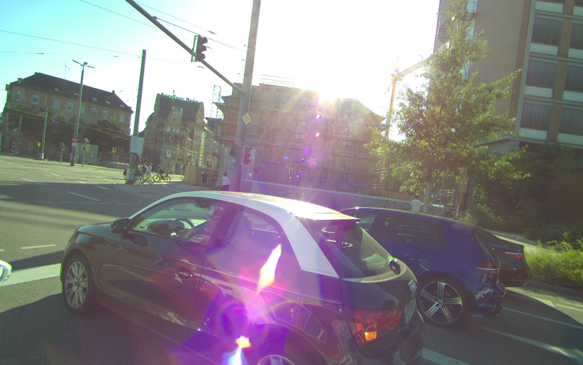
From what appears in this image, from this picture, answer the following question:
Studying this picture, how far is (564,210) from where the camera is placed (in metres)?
24.4

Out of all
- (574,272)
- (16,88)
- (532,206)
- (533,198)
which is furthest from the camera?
(16,88)

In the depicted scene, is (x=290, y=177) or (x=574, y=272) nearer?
(x=574, y=272)

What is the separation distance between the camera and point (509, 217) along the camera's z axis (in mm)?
22386

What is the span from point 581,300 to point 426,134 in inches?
205

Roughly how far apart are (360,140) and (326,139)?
168 inches

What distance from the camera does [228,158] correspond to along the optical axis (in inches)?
1158

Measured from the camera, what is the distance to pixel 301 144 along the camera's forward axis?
3735cm

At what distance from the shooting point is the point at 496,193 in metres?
24.6

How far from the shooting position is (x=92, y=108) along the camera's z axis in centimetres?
7899

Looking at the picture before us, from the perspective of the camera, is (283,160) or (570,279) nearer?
(570,279)

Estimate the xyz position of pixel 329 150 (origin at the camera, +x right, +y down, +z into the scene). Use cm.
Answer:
(464, -487, 3811)

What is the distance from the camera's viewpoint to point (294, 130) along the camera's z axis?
36503 millimetres

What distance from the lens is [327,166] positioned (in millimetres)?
38188

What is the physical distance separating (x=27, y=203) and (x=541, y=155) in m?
30.9

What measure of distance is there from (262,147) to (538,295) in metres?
33.7

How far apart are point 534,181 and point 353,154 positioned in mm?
19445

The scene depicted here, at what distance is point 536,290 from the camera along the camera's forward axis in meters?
7.12

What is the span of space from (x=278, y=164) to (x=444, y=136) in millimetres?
29557

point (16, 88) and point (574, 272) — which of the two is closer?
point (574, 272)

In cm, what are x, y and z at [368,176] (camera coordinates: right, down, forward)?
(959, -171, 3815)

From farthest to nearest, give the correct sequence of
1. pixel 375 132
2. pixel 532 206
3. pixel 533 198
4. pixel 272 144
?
1. pixel 272 144
2. pixel 532 206
3. pixel 533 198
4. pixel 375 132

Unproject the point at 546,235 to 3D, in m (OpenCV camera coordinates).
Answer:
(14.94, 2.57, 17.68)
